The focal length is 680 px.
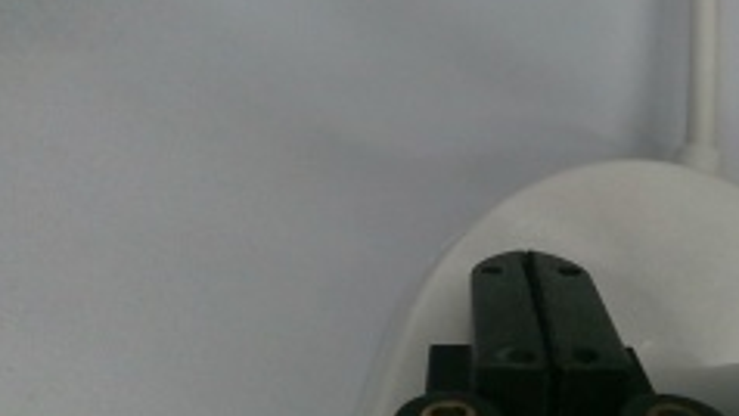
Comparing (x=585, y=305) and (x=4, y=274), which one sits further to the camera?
(x=4, y=274)

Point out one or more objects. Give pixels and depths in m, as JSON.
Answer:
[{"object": "pale table", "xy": [107, 119], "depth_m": 0.151}]

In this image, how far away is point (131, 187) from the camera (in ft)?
0.48

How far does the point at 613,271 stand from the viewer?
0.395ft

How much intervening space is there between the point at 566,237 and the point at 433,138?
0.154ft

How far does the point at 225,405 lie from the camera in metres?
0.14

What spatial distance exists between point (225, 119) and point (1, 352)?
0.06 meters

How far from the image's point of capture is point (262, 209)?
0.15 meters

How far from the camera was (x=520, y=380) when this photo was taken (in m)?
0.07

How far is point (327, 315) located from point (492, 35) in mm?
80

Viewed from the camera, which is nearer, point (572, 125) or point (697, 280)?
point (697, 280)

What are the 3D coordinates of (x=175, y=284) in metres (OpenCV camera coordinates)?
(-0.039, 0.016, 0.142)

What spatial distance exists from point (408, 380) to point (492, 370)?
2.1 centimetres

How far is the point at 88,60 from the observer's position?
0.505ft

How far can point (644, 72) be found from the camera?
170 mm

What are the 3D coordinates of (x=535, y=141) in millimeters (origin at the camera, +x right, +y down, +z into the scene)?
(40, -16, 161)

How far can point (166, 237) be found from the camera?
14.5cm

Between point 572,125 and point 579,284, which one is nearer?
point 579,284
